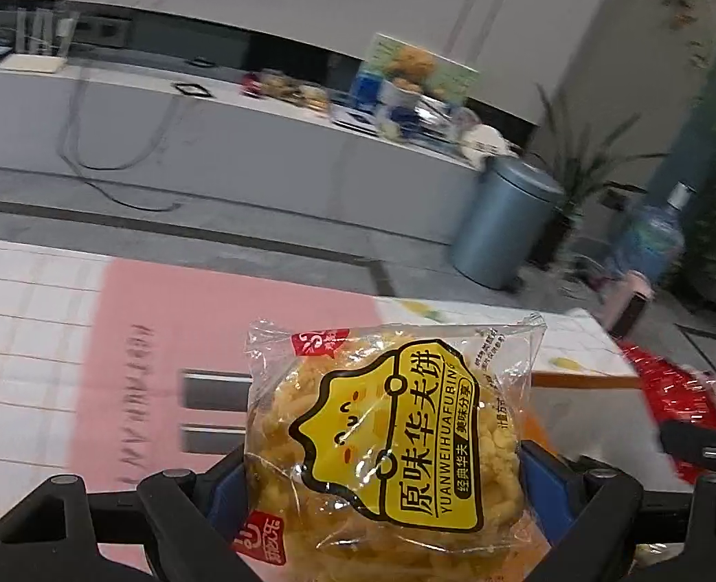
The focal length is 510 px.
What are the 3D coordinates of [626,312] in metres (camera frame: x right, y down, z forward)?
(0.908, 0.063, 1.582)

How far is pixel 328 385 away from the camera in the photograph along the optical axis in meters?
0.130

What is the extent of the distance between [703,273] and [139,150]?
102.30 inches

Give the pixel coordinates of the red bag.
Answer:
(681,398)

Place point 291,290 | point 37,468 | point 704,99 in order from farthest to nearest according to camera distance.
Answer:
point 704,99, point 291,290, point 37,468

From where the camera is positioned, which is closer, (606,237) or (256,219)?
(256,219)

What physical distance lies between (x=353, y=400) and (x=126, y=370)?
0.949 ft

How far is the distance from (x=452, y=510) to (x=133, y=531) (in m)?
0.072

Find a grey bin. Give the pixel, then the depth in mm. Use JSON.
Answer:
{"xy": [503, 220], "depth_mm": 1528}

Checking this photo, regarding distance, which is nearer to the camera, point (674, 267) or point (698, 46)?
point (698, 46)

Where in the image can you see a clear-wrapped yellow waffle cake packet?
(393,446)

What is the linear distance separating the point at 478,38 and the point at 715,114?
1.325 meters

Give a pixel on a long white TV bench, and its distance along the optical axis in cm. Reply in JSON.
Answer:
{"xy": [185, 124], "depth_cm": 131.4}

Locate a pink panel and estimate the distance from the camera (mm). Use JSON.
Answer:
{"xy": [172, 350], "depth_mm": 390}

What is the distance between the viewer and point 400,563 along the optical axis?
0.109 metres

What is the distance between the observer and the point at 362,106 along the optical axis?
1.633 metres

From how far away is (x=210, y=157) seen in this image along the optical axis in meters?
1.393

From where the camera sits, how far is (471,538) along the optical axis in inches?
4.32

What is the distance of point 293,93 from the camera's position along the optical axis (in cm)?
152.8

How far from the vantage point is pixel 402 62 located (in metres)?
1.565

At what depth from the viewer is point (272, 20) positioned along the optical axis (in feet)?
4.721

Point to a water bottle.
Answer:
(654, 233)

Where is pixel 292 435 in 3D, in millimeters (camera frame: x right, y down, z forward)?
(-16, 35, 123)
